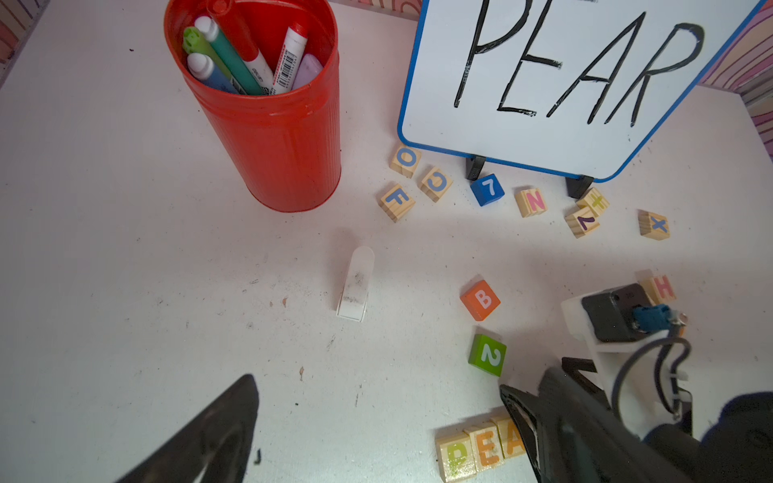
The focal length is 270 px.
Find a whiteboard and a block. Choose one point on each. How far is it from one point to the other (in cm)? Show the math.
Whiteboard: at (581, 71), depth ≈ 27.8 cm
Block: at (479, 299), depth ≈ 29.0 cm
Difference across the image ≈ 24.4 cm
Depth difference = 29.0 - 27.8 = 1.2 cm
Straight-line distance = √(difference across the image² + depth difference²) = √(24.4² + 1.2²) = 24.4 cm
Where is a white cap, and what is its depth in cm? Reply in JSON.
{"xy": [205, 24], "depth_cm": 17.9}
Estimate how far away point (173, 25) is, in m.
0.164
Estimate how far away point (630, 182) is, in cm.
40.5
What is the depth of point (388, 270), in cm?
29.5
